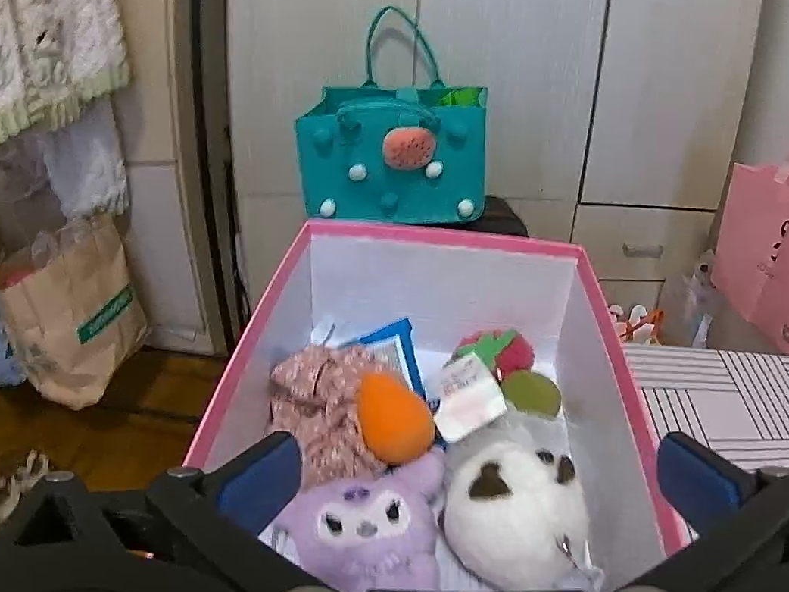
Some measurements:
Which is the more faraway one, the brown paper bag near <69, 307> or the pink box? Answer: The brown paper bag.
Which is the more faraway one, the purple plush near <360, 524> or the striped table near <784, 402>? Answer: The striped table.
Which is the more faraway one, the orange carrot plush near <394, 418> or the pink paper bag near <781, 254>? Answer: The pink paper bag.
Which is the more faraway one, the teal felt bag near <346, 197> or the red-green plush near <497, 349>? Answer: The teal felt bag.
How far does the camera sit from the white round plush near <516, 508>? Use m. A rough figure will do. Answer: 0.25 m or so.
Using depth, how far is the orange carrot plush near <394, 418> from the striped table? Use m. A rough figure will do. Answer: ~0.36 m
